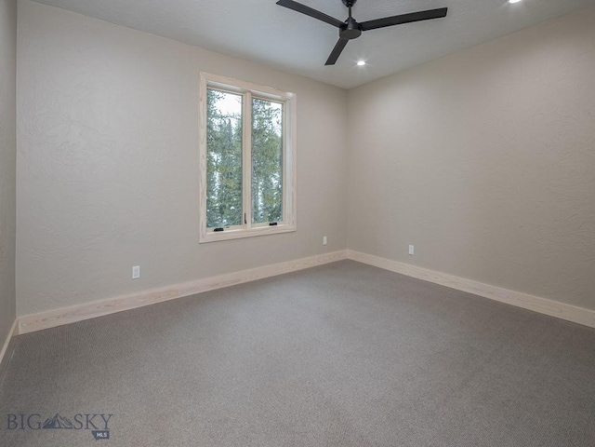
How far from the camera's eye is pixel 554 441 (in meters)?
1.40

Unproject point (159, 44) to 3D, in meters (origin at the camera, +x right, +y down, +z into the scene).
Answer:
(-1.40, -1.81, 2.98)

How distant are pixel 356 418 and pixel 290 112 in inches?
143

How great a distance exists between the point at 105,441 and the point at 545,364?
8.80 feet

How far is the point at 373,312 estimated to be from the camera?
2.84 metres

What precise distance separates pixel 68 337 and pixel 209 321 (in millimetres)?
1090

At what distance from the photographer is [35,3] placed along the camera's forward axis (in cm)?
239

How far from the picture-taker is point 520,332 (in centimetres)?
246

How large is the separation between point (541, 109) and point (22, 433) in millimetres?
4417

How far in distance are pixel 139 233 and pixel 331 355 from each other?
7.20 feet

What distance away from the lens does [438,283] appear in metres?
3.69

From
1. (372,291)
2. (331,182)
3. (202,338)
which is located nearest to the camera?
(202,338)

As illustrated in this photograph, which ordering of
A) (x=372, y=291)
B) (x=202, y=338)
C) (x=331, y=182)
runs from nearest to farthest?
(x=202, y=338) → (x=372, y=291) → (x=331, y=182)

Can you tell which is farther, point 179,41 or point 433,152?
point 433,152

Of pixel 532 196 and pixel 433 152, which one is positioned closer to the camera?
pixel 532 196

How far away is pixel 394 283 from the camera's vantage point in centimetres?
369

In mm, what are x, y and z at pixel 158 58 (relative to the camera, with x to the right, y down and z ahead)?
(-1413, -1677, 2990)

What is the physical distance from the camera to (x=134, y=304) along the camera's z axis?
294 cm

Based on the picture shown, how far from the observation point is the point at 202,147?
3.30 meters

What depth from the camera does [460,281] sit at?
3.47 meters

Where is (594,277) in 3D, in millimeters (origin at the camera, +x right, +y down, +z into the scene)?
(2593, 475, 2568)

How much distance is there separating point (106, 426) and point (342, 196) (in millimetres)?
4008

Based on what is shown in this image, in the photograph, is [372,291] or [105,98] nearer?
[105,98]
